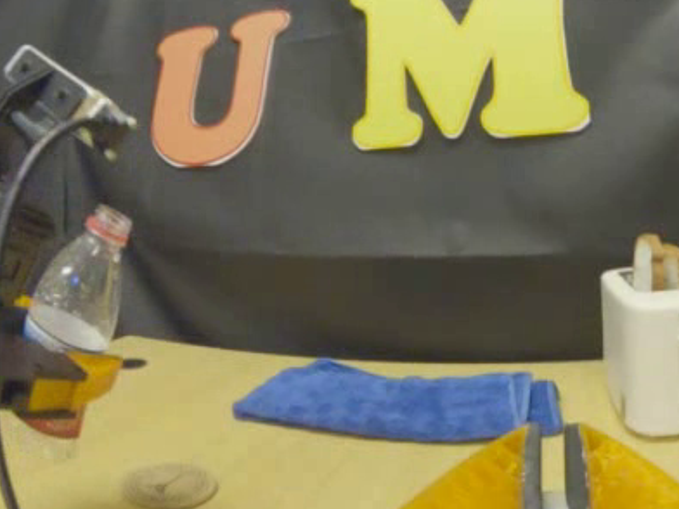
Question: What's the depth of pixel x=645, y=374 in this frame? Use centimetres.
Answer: 44.3

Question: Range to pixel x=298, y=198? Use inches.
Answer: 34.4

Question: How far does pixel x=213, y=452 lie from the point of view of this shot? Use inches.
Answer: 22.4

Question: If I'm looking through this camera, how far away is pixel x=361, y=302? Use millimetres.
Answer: 833

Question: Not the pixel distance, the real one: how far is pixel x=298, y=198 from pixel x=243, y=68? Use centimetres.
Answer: 30.2

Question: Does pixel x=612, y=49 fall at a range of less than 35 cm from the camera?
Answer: No.

